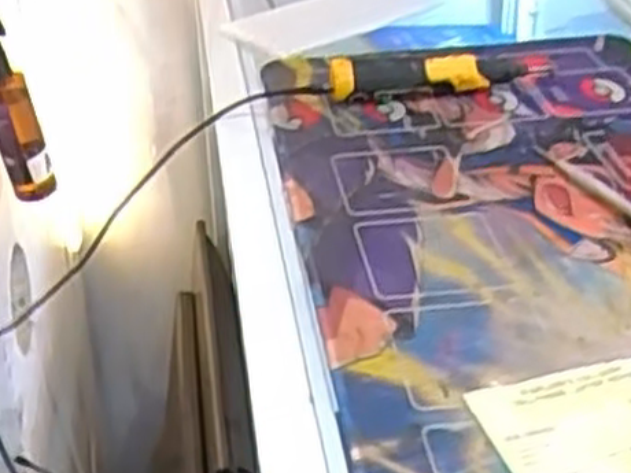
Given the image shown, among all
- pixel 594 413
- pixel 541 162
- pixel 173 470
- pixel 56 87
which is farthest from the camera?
pixel 56 87

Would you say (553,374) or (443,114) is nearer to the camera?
(553,374)

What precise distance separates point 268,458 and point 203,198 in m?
0.775

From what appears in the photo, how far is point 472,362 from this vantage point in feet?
1.616

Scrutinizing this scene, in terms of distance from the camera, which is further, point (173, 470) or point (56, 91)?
point (56, 91)

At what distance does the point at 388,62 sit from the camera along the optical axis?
71.5cm

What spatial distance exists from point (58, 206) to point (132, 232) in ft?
0.330

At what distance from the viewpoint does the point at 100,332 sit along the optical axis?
1421mm

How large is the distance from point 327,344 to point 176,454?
0.584m

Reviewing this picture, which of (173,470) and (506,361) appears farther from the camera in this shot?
(173,470)

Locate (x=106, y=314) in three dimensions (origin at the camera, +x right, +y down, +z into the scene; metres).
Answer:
(-0.292, 0.109, 1.398)

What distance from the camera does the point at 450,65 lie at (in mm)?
714

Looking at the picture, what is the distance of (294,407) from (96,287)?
0.949 m

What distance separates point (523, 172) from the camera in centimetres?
63.8

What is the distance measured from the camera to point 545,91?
0.725 meters

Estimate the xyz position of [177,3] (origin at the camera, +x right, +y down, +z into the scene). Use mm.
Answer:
(-154, -261, 1103)

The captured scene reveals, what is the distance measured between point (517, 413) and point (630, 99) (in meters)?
0.336

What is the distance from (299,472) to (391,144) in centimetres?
29.1

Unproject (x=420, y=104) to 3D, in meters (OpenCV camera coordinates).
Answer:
(0.074, -0.094, 0.716)

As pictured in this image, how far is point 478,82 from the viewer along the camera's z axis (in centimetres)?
72.2

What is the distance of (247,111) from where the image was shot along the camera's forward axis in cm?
70.6

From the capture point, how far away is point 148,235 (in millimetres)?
1277

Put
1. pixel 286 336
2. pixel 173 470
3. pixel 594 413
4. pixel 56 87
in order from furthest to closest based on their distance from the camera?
pixel 56 87 > pixel 173 470 > pixel 286 336 > pixel 594 413
